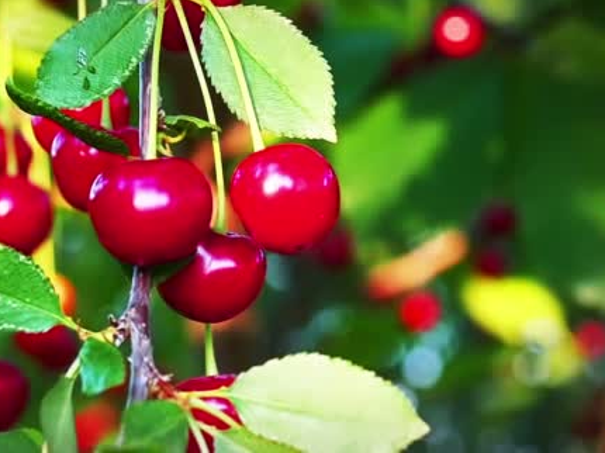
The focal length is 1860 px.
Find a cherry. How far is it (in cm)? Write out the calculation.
Position in the image: (151, 210)
Endpoints: (90, 217), (210, 203)
Size in pixels = sqrt((210 - 90)^2 + (217 - 203)^2) = 121 px
True size: about 2.1 cm
Depth = focal length * true size / size in pixels = 1860 * 2.1 / 121 = 32.3 cm
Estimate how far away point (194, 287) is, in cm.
33.6
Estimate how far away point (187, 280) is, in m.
0.338
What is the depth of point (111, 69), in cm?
32.3
